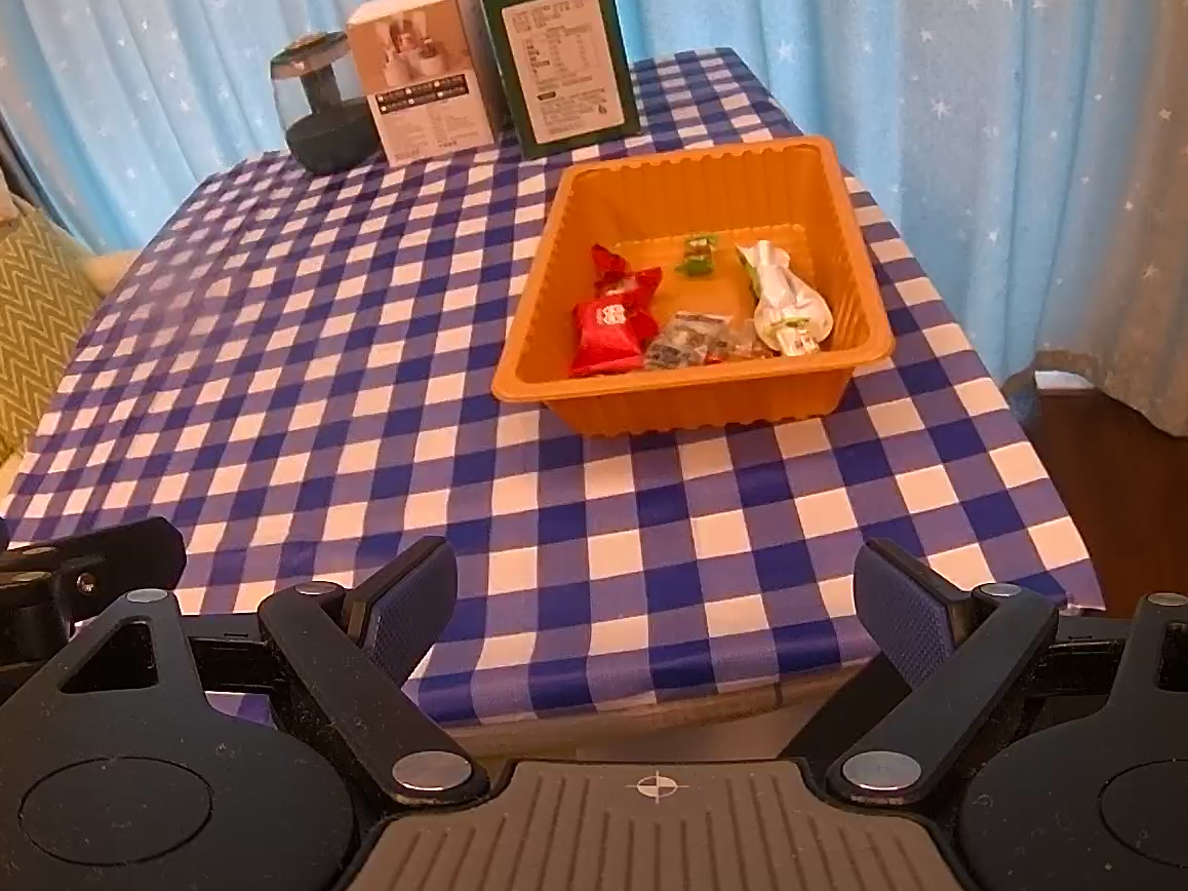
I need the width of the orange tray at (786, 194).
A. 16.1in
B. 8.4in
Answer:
B. 8.4in
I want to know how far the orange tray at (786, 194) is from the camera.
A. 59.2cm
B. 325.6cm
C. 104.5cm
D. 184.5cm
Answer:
A. 59.2cm
